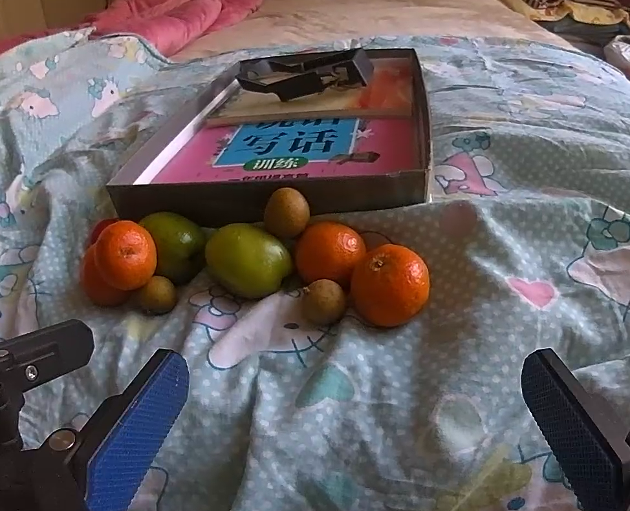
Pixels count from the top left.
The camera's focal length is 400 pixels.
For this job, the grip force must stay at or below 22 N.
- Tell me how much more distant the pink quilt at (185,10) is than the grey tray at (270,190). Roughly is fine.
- by 63 centimetres
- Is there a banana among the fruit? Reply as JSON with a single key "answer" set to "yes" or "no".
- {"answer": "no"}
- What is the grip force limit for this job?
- 22 N
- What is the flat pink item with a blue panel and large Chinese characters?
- It looks like a book with a pink cover.
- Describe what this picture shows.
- Orange, green and small brown fruits lie on a patterned bed cover in front of a dark open box, with the gripper's jaws at the lower edges.
